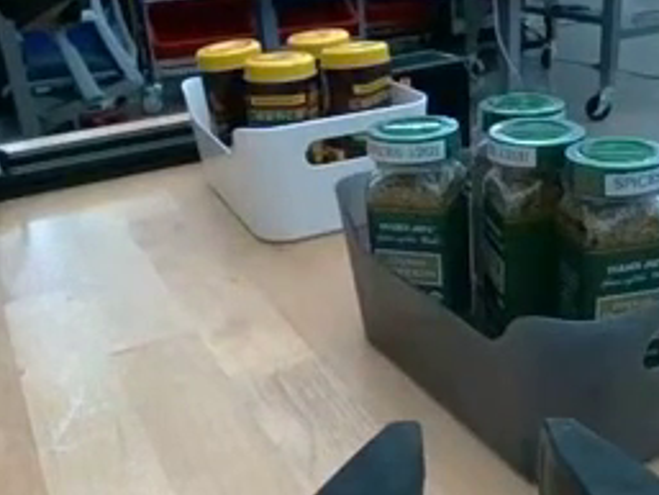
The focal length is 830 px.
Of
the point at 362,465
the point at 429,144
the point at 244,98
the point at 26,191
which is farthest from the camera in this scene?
the point at 26,191

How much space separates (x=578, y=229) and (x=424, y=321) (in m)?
0.08

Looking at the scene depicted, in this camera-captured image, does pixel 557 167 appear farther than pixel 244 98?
No

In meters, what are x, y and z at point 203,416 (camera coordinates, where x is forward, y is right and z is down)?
(0.389, -0.058, 0.080)

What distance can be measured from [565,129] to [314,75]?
0.24 m

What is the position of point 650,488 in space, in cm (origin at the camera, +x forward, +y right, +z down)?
(7.8, 3.2, 2.4)

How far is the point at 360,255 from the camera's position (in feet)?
1.35

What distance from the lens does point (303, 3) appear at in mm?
3895

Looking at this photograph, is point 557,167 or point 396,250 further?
point 396,250

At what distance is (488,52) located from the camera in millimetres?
4303

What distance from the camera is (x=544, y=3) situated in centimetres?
425.1

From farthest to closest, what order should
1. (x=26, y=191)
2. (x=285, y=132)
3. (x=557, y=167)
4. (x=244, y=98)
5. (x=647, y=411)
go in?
(x=26, y=191) → (x=244, y=98) → (x=285, y=132) → (x=557, y=167) → (x=647, y=411)

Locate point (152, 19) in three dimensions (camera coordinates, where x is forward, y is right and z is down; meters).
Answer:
(3.761, -0.757, -0.985)

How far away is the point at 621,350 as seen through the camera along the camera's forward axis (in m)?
0.28

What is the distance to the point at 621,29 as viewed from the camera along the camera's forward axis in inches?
152.39

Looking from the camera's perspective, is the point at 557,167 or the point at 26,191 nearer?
the point at 557,167

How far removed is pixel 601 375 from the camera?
0.29 metres

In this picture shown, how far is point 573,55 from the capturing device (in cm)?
477.6

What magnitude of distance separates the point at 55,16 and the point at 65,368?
227 mm

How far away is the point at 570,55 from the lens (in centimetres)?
478.6

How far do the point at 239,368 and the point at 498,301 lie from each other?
0.446 feet

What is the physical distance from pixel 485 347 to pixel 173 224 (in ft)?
1.17

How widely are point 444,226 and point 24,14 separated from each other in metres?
0.31
